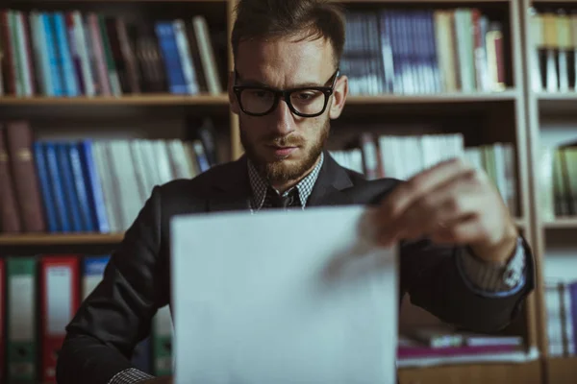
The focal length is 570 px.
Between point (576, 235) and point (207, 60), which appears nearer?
point (207, 60)

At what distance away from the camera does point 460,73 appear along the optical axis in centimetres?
178

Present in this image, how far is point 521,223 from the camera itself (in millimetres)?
1757

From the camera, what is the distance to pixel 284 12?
1017mm

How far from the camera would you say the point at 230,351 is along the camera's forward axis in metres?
0.54

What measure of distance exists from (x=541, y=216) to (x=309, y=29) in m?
1.13

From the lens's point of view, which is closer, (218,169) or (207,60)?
(218,169)

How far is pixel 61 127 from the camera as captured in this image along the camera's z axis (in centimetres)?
199

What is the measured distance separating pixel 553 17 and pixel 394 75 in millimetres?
557

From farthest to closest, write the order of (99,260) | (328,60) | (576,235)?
(576,235) > (99,260) > (328,60)

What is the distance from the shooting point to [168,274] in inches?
43.1

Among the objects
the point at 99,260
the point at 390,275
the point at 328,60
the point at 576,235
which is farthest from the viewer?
the point at 576,235

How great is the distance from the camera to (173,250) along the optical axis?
54 centimetres

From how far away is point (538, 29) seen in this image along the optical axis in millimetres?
1817

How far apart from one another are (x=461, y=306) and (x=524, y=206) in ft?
3.66

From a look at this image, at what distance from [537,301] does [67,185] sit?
1463mm

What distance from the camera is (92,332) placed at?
98 cm

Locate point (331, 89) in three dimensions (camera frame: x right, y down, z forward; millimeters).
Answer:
(75, -179, 1006)

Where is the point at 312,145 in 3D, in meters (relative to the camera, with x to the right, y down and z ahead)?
(0.04, -0.08, 1.02)

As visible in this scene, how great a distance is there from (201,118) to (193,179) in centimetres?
82

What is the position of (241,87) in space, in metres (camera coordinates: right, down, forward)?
(-0.08, -0.18, 1.00)

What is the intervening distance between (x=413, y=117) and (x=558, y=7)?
0.60 m
